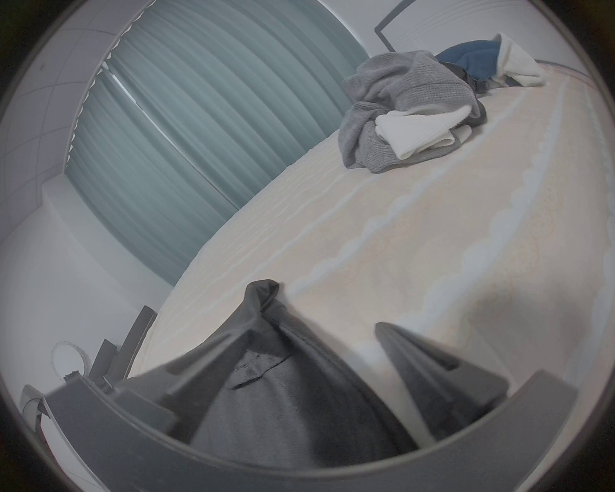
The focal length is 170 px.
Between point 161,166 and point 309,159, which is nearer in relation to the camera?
point 309,159

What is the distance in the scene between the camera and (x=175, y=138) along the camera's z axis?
102.3 centimetres

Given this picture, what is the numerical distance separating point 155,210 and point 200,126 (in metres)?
0.969

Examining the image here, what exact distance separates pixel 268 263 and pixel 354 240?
12.3cm

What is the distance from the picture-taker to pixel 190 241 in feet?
5.138

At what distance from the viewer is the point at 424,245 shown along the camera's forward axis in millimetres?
90

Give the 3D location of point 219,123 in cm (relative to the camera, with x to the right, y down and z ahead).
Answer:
(-69.4, -96.6, 103.0)

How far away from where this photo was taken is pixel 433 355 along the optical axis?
0.054 meters

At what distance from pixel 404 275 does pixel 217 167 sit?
1.549 m

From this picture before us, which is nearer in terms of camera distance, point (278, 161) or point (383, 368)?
point (383, 368)

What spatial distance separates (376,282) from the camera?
0.321ft

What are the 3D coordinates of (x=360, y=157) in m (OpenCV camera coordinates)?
(0.077, -0.128, 0.215)

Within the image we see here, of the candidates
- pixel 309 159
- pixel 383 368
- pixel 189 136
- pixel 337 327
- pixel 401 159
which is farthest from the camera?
pixel 189 136

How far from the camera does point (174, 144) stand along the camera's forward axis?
1047 mm

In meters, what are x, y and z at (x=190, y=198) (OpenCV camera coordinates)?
(-1.087, -0.444, 1.324)

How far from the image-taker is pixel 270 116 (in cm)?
105.5

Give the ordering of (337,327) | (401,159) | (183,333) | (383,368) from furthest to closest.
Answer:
(183,333) > (401,159) > (337,327) > (383,368)

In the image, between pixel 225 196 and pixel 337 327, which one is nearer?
pixel 337 327

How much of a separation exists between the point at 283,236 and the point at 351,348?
0.609ft

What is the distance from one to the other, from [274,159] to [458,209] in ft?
4.553

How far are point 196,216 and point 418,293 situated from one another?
1790 millimetres

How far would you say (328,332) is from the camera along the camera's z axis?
9.6 centimetres

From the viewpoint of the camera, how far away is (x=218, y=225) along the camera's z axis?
4.893 ft
